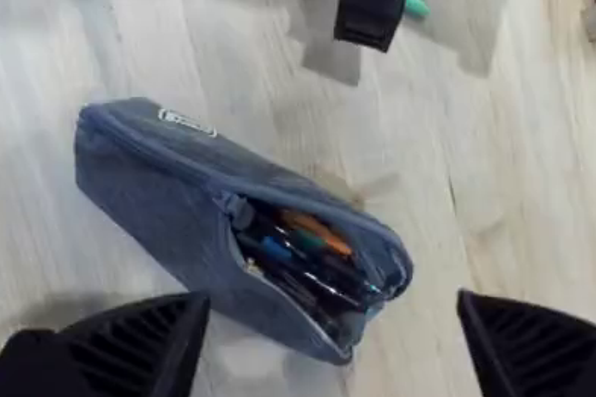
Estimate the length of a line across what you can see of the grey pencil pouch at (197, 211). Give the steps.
True size ≈ 22.6 cm
Opposite edges: (75, 147), (381, 307)
Apparent size = √((381 - 75)² + (307 - 147)²) = 345 px
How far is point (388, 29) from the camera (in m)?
0.338
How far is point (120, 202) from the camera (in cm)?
35.1
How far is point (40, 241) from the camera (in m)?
0.365
